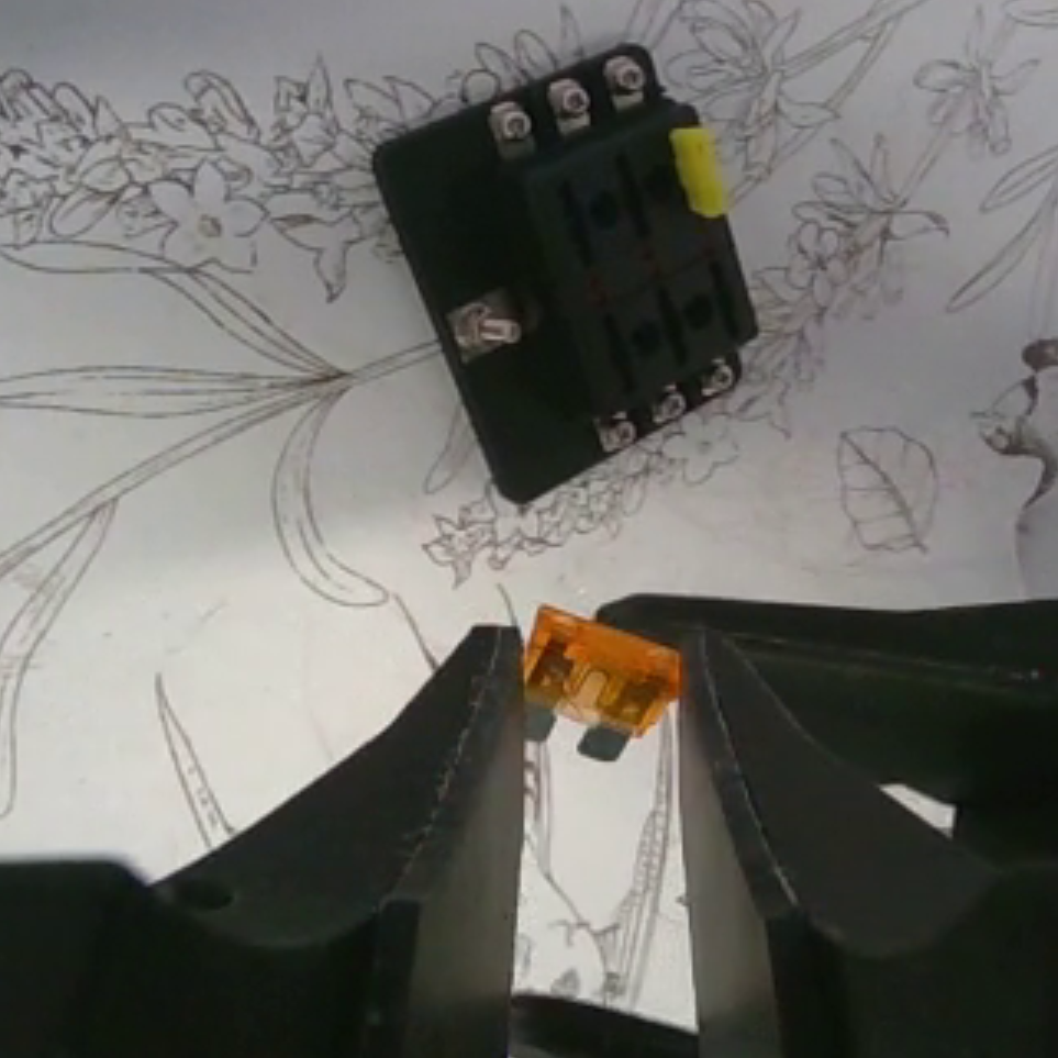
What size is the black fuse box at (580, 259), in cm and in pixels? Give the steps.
True size: about 8.4 cm
Opposite edges: (513, 93), (651, 432)
Apparent size = sqrt((651 - 513)^2 + (432 - 93)^2) = 366 px
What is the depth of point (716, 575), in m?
0.34
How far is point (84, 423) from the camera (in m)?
0.25
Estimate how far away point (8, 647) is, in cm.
24.9
